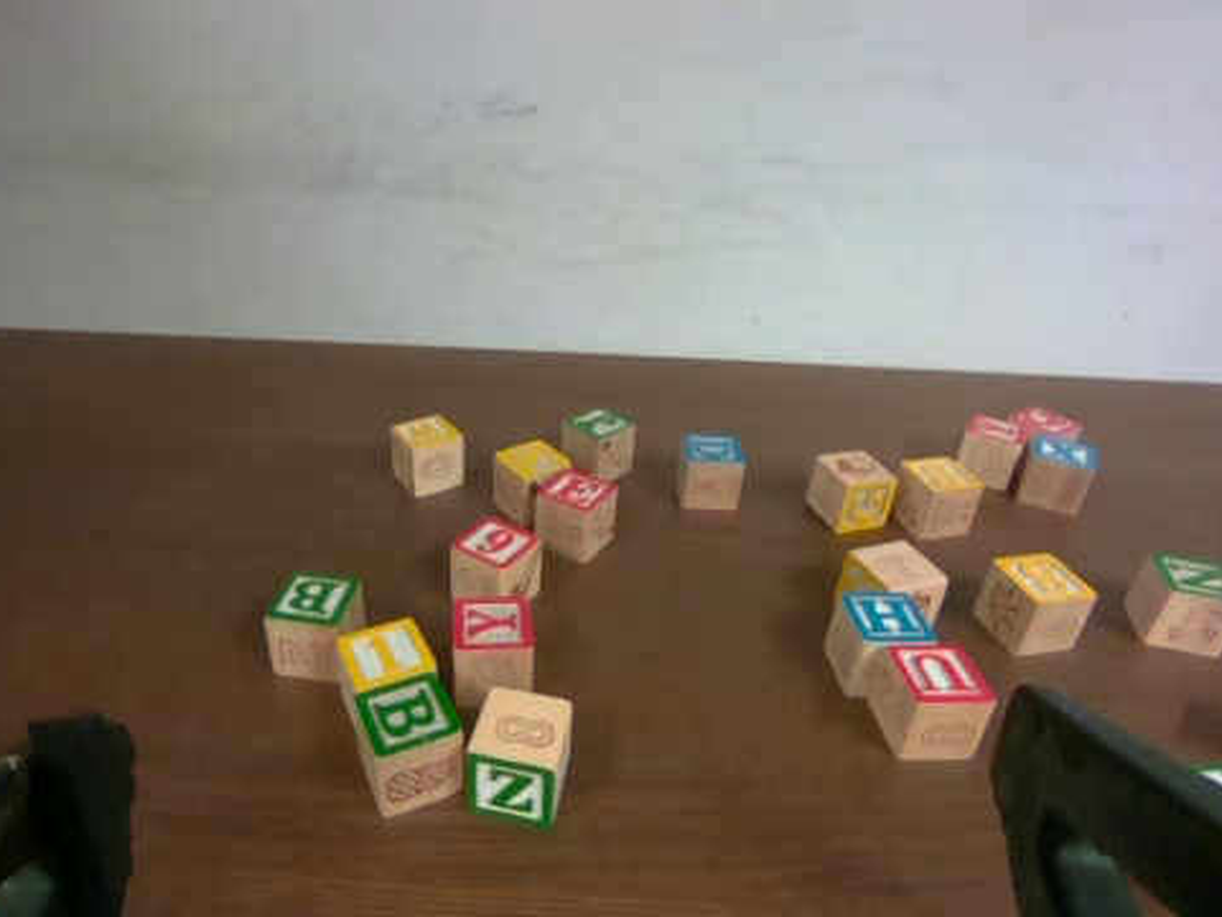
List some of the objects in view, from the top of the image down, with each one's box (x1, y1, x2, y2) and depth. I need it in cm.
- wooden alphabet block: [563, 408, 636, 481], 45.3 cm
- wooden alphabet block: [1008, 408, 1082, 441], 48.6 cm
- wooden alphabet block: [392, 415, 463, 497], 44.2 cm
- wooden alphabet block: [957, 415, 1026, 492], 46.8 cm
- wooden alphabet block: [677, 433, 746, 509], 43.7 cm
- wooden alphabet block: [1016, 436, 1097, 515], 45.1 cm
- wooden alphabet block: [494, 441, 570, 527], 42.2 cm
- wooden alphabet block: [807, 451, 896, 535], 42.2 cm
- wooden alphabet block: [894, 456, 983, 540], 41.7 cm
- wooden alphabet block: [535, 471, 619, 563], 39.5 cm
- wooden alphabet block: [451, 517, 542, 599], 35.7 cm
- wooden alphabet block: [835, 540, 947, 624], 36.1 cm
- wooden alphabet block: [973, 553, 1097, 655], 34.5 cm
- wooden alphabet block: [265, 573, 364, 683], 31.8 cm
- wooden alphabet block: [825, 591, 937, 698], 32.9 cm
- wooden alphabet block: [453, 596, 535, 706], 31.3 cm
- wooden alphabet block: [868, 644, 998, 759], 29.5 cm
- wooden alphabet block: [468, 688, 573, 828], 27.1 cm

